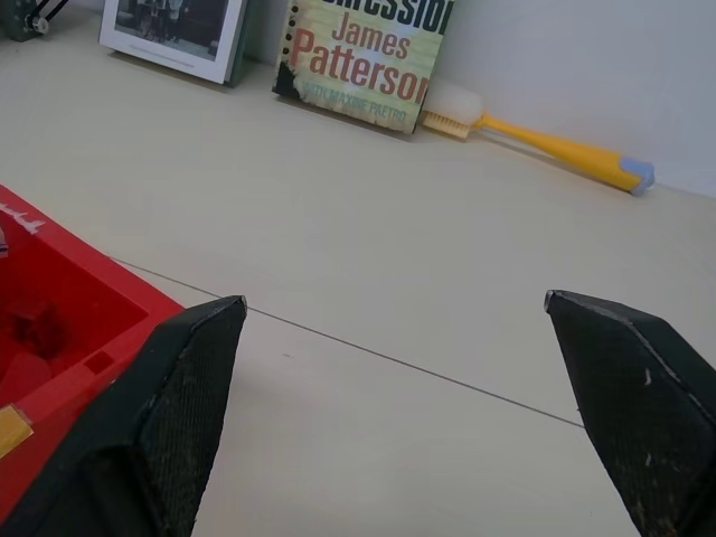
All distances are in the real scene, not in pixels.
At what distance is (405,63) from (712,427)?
478 millimetres

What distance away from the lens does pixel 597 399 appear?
81mm

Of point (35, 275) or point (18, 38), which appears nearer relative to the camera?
point (35, 275)

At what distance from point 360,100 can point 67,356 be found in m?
0.395

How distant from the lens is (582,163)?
52.1 cm

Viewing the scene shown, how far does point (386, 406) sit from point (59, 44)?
0.575 metres

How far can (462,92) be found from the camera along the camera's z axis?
514 millimetres

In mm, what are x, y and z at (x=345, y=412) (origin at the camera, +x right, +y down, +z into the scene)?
(-3, 76, 232)

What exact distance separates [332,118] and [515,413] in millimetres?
382

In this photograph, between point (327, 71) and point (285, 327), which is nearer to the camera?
point (285, 327)

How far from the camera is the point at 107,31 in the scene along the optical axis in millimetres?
511

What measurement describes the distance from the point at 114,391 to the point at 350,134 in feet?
1.495

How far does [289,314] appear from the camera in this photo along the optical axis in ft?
0.901

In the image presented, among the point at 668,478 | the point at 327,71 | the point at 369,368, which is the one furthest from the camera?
the point at 327,71

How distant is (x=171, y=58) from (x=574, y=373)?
550mm

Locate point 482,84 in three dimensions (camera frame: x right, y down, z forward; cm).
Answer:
(15.6, -21.9, 52.0)

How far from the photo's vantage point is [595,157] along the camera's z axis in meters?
0.514

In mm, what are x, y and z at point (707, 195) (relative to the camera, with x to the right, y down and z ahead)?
(448, -92, 546)

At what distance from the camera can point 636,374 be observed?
0.071 metres

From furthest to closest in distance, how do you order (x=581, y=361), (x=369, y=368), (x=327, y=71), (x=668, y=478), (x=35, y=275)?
(x=327, y=71)
(x=369, y=368)
(x=35, y=275)
(x=581, y=361)
(x=668, y=478)

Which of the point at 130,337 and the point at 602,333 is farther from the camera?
the point at 130,337

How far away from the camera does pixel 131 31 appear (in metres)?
0.504

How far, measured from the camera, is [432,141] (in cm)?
51.3
